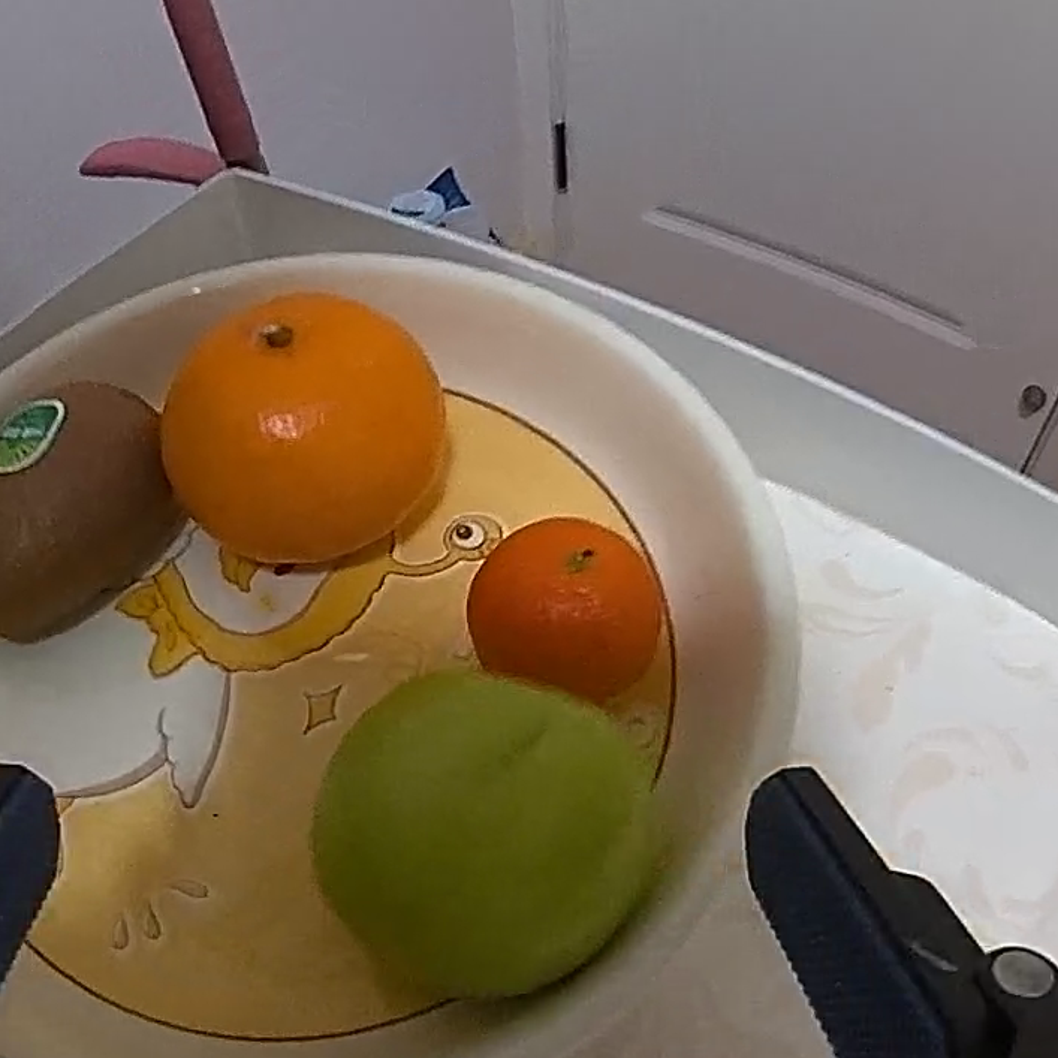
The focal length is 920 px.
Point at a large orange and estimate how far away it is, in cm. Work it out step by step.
Location: (304, 424)
Opposite edges: (177, 492), (431, 365)
Size in pixels = sqrt((431 - 177)^2 + (492 - 365)^2) = 284 px
Physical size: about 5.8 cm
Depth = focal length * physical size / size in pixels = 920 * 5.8 / 284 = 18.8 cm
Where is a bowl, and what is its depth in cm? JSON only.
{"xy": [187, 991], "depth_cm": 14.9}
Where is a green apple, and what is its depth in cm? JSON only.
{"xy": [487, 822], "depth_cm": 11.6}
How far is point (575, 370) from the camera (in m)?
0.205
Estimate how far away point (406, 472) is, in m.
0.184
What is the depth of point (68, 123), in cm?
67.7
